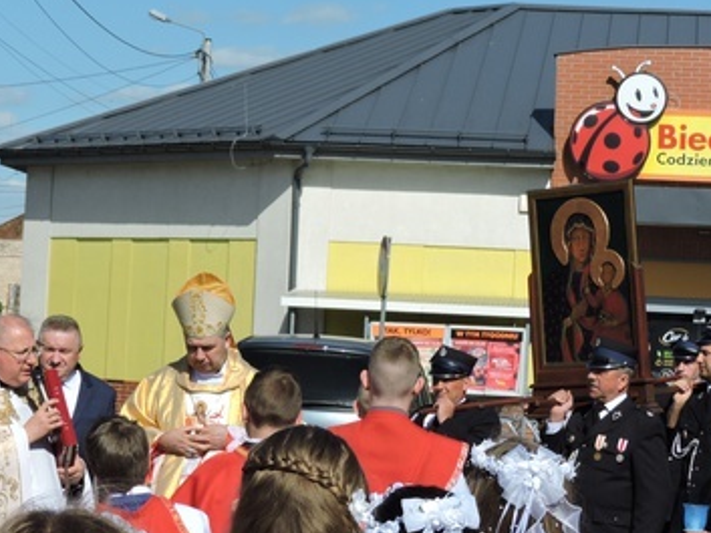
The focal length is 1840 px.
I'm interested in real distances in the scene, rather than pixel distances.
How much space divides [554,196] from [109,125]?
52.7ft

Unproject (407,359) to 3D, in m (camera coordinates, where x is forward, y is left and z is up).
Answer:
(7.17, -0.20, -0.36)

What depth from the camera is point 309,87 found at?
1167 inches

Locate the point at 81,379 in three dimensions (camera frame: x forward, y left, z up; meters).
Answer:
(8.89, 1.33, -0.55)

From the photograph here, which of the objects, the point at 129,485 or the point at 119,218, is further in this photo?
the point at 119,218

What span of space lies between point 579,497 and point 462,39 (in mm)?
20499

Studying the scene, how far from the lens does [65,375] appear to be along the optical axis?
8.65 meters

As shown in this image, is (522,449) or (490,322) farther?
(490,322)

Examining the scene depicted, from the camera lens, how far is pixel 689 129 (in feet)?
81.0

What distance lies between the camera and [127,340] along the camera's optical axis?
27776 millimetres

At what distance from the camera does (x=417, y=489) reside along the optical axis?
4224 mm

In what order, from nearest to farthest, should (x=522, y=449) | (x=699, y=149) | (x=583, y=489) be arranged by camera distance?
(x=522, y=449), (x=583, y=489), (x=699, y=149)

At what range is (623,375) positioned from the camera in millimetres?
10340

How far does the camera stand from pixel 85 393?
8795mm

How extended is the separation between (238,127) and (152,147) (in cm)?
138

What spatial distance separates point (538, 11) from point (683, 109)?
23.3ft

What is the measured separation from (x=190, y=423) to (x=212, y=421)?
18 centimetres

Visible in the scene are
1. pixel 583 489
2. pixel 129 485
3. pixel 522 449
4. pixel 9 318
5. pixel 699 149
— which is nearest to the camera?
pixel 522 449

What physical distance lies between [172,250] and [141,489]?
21.5 meters

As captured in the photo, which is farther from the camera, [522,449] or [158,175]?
[158,175]

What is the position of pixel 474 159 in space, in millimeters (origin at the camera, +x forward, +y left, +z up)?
(25791, -1652, 1489)

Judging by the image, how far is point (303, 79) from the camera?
30707 mm

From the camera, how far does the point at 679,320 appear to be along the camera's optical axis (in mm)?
25225
